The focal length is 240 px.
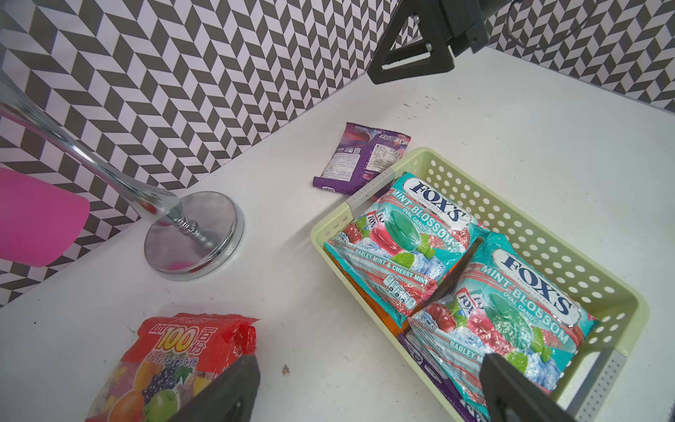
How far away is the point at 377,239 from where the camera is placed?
1.002 ft

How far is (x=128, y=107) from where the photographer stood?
0.358 meters

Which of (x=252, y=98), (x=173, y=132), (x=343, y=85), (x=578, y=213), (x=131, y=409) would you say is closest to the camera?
(x=131, y=409)

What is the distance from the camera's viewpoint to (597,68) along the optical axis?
0.540 meters

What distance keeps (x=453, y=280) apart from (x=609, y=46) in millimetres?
635

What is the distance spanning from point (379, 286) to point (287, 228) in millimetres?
202

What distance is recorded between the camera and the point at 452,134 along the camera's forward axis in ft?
1.579

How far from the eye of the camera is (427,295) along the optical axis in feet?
0.926

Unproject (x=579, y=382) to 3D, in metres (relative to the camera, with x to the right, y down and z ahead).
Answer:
(0.219, 0.144, 0.229)

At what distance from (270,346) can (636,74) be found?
85.9cm

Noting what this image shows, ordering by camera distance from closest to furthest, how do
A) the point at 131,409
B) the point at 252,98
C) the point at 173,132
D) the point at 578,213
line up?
the point at 131,409
the point at 578,213
the point at 173,132
the point at 252,98

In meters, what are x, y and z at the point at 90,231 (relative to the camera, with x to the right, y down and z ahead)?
(-0.459, 0.012, 0.409)

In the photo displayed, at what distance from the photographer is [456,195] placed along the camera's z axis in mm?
348

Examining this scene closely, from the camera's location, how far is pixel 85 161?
0.879ft

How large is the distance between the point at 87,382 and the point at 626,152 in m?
0.918

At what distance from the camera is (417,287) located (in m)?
0.279

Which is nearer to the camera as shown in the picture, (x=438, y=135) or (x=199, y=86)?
(x=199, y=86)

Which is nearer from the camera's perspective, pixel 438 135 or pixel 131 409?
pixel 131 409

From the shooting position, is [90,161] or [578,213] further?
[578,213]

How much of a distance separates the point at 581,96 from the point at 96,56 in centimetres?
86.2

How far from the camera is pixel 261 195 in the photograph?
1.478ft

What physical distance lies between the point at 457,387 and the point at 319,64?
60.8 centimetres

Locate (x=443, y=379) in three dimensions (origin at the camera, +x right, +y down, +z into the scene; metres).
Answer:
(0.090, 0.149, 0.242)
